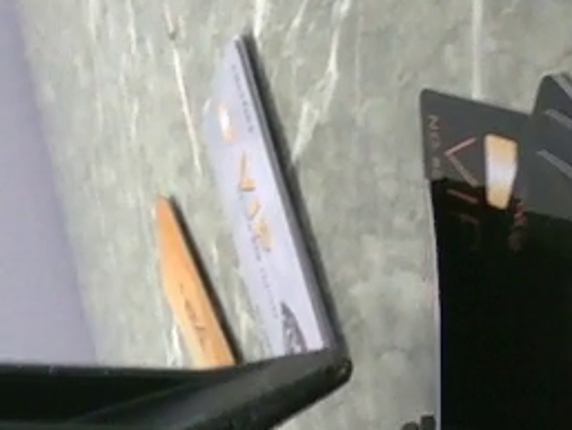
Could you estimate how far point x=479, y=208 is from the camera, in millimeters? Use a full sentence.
From the lens, point x=479, y=208 is about 153mm away.
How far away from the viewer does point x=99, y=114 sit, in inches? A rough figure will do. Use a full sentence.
From the lens, point x=99, y=114 is about 21in away.
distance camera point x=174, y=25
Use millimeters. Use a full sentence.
From the viewpoint of this photo, point x=174, y=25 is 329mm away.
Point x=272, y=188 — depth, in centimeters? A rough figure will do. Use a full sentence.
The camera sees point x=272, y=188 at a depth of 25cm.
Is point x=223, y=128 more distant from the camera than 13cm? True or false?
True
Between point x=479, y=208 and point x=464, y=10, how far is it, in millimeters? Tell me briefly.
Straight-line distance, point x=464, y=10 to point x=479, y=208: 30mm.
